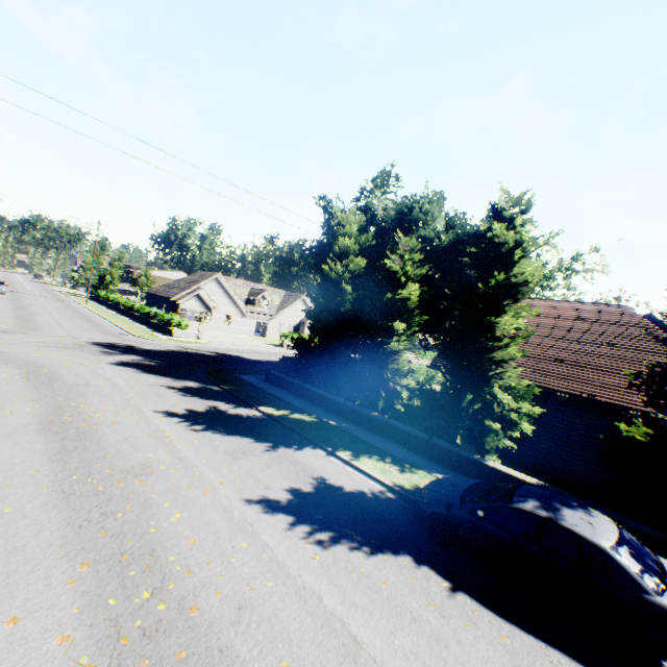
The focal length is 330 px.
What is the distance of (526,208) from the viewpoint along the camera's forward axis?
12.7 m

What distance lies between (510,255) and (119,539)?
13727 millimetres

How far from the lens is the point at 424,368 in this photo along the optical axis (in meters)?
31.5

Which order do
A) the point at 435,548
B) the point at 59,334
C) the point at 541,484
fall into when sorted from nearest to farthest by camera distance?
the point at 435,548 < the point at 541,484 < the point at 59,334

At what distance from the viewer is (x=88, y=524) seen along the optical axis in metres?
6.14

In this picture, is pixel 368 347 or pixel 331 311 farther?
pixel 331 311

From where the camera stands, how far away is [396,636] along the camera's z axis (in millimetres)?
5078

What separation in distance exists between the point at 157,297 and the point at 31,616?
45.1 metres

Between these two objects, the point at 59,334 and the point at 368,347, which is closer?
the point at 368,347

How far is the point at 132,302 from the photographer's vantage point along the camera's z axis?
42250 millimetres

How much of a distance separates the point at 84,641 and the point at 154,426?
24.0 feet

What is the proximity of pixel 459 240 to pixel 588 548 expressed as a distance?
15470mm

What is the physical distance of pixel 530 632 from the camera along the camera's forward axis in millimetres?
5637

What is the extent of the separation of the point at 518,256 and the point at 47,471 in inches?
615

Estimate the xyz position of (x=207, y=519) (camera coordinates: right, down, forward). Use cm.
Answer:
(-260, 385, 691)

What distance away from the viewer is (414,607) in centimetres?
568

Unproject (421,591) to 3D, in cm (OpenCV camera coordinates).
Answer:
(160, 469, 607)

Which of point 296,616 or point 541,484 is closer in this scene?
point 296,616

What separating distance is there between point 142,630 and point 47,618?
1227 millimetres

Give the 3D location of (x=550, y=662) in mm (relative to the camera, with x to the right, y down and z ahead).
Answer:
(3352, 5072, 5145)

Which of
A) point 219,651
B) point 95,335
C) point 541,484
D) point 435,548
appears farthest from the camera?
point 95,335

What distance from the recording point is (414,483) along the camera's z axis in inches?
402

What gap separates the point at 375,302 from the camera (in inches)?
660
